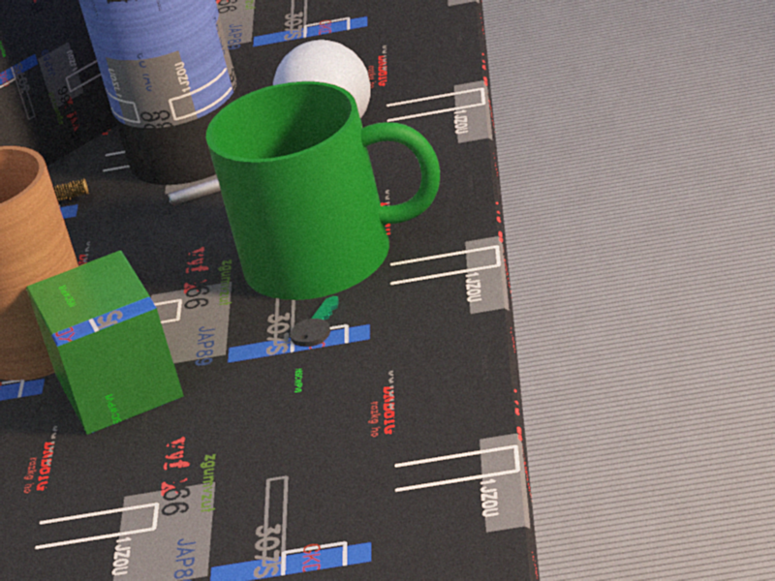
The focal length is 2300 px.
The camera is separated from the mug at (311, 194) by four feet.
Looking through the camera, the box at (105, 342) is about four feet away.
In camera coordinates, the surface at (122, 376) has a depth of four feet.
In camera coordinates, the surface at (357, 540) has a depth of three feet.
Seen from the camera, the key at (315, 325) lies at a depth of four feet.
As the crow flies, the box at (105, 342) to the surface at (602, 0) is eight feet.
